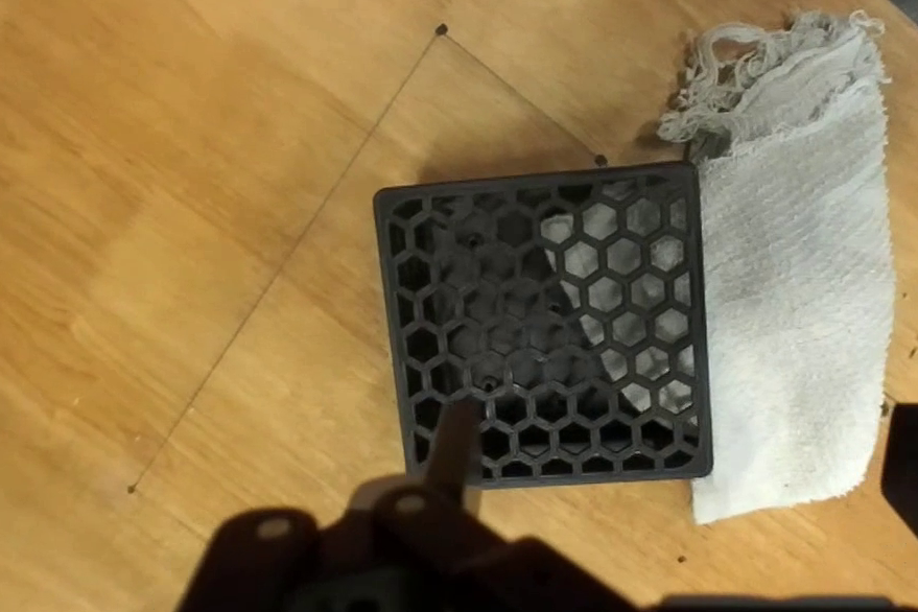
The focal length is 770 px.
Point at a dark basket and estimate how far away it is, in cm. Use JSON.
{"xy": [541, 266], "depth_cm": 32.8}
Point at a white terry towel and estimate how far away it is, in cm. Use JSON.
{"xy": [777, 104], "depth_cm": 34.2}
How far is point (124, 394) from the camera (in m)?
0.426
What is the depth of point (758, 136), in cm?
33.6
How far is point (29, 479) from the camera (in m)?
0.439
